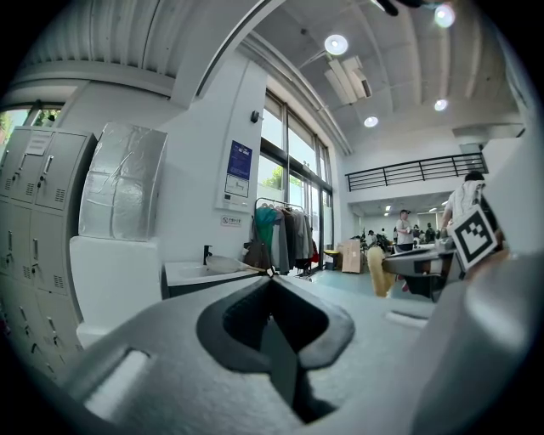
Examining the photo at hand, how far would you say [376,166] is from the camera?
423.1 cm

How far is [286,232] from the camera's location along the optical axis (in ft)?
5.313

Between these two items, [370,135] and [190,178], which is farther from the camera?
[370,135]

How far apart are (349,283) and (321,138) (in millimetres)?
4687

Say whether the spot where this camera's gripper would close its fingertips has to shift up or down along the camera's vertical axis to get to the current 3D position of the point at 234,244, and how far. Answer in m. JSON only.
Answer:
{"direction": "down", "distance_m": 0.271}

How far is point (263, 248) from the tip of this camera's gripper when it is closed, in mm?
1188

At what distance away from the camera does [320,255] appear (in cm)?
341.6

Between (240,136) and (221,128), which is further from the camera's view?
(240,136)

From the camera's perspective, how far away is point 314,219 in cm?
333.4

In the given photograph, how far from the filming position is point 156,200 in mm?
808

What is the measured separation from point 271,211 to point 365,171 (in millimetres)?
5229

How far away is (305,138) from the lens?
3546 millimetres

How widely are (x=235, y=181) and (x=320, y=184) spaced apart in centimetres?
296.0

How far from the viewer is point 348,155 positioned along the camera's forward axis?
16.610 ft

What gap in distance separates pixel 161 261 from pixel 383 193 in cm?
626.4

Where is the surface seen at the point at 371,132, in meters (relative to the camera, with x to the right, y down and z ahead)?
(4.425, -3.675, 4.207)

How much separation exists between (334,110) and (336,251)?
4.987 metres

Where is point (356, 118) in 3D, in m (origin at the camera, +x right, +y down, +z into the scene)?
(3.490, -3.974, 3.943)

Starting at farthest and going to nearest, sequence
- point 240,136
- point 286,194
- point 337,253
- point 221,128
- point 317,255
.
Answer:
point 337,253 > point 286,194 > point 317,255 > point 240,136 > point 221,128

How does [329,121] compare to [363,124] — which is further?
[363,124]

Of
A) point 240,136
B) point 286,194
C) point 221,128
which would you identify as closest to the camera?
point 221,128

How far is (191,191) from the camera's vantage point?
110.3 cm

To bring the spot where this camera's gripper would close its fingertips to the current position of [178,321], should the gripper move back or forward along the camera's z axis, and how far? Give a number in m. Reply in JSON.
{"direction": "back", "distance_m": 0.069}

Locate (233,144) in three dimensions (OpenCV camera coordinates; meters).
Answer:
(-0.458, -0.857, 1.413)

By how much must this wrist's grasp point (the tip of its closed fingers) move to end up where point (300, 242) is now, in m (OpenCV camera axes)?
(0.400, 0.325, 1.635)

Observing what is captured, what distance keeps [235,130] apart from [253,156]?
1.369 feet

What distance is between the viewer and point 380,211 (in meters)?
5.205
